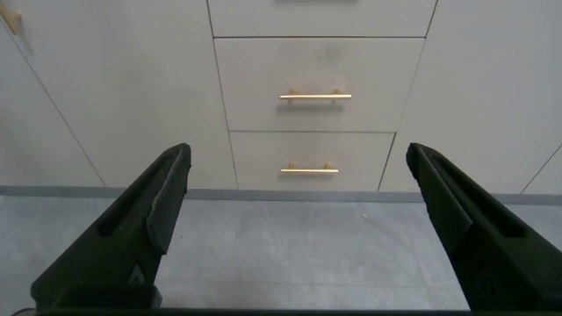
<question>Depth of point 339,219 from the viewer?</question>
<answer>about 893 mm</answer>
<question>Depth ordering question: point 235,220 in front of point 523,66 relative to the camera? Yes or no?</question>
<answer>no</answer>
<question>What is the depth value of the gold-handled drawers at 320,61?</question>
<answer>about 604 mm</answer>
